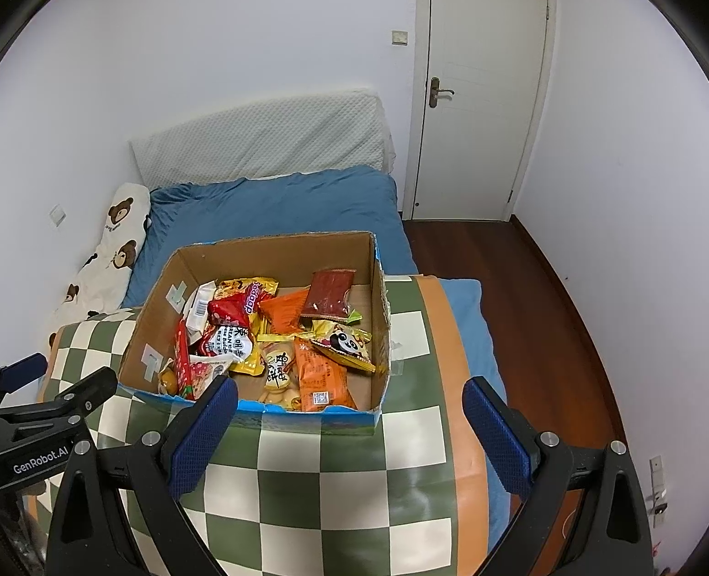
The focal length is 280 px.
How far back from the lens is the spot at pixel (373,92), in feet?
4 feet.
